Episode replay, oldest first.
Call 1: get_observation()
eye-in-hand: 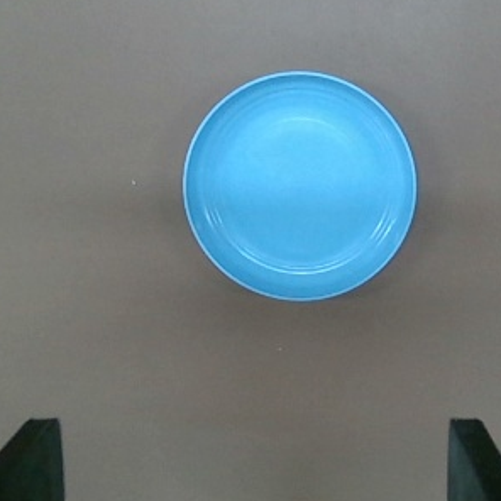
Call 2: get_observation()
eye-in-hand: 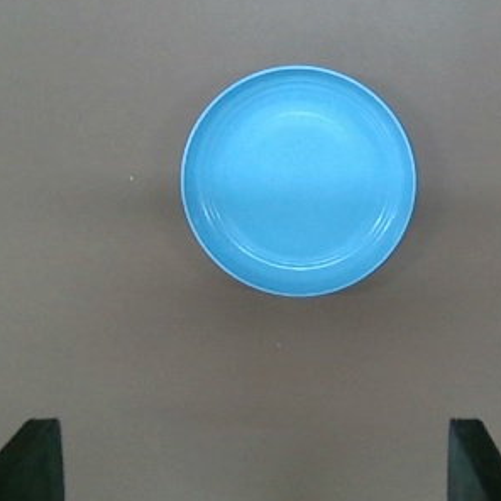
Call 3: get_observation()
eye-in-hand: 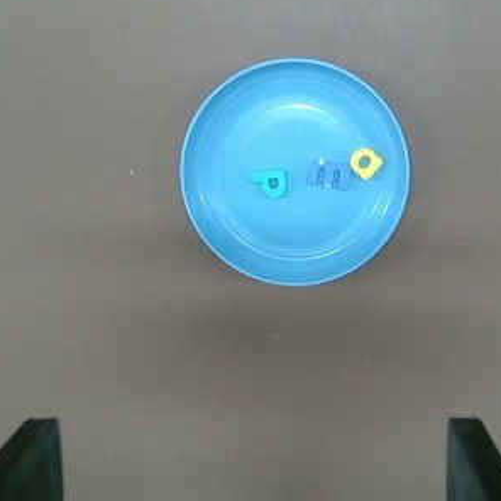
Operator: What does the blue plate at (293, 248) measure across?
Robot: 198 mm.
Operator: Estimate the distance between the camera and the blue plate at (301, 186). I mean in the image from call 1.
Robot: 572 mm.
